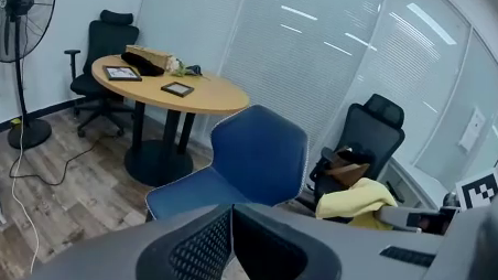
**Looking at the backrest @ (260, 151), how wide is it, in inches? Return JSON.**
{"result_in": 16.2}

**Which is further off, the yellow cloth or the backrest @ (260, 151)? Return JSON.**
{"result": "backrest"}

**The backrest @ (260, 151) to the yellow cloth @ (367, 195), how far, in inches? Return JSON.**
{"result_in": 18.6}

